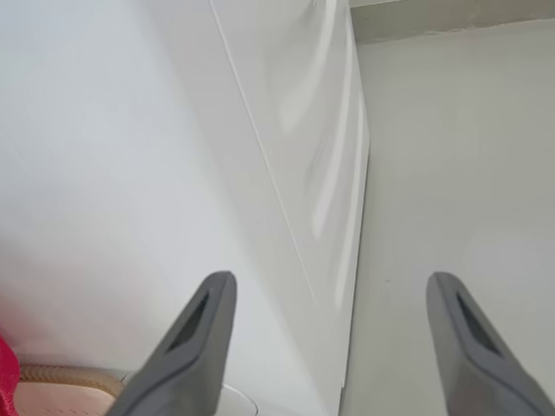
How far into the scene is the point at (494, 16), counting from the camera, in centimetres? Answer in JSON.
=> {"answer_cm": 85.6}
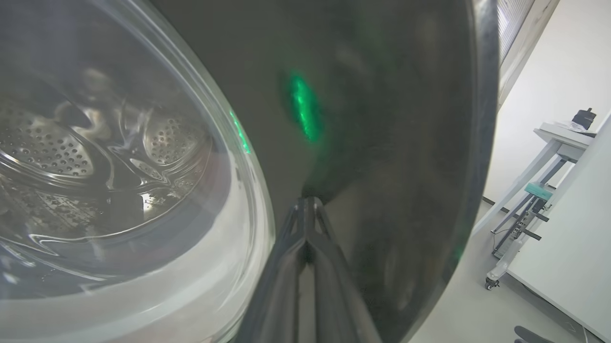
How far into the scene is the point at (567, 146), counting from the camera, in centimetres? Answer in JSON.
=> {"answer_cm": 142.5}
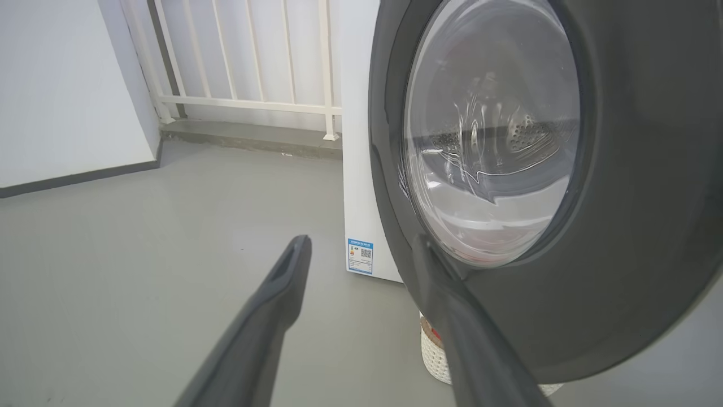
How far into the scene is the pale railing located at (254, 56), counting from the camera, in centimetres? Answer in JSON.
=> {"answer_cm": 134.1}
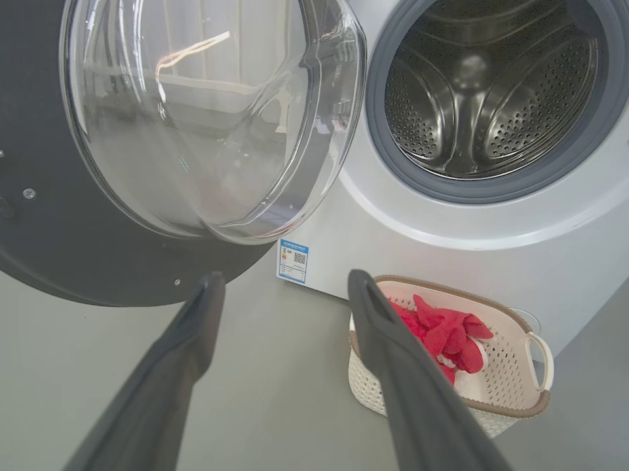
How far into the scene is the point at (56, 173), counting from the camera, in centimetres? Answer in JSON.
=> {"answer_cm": 19.4}
